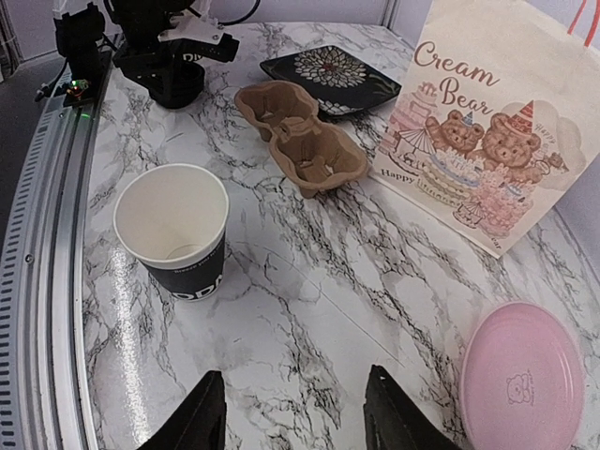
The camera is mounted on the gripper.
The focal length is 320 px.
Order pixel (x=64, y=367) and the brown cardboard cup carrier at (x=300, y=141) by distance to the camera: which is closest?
Pixel (x=64, y=367) is nearer.
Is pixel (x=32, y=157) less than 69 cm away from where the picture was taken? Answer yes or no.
Yes.
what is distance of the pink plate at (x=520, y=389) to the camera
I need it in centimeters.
Maybe 26.1 cm.
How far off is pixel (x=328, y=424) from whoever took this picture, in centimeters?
24.3 cm from the camera.
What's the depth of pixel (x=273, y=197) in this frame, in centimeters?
It's about 37.7 cm away.
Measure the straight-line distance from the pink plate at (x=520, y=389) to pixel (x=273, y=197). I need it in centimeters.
Looks like 36.6 cm.
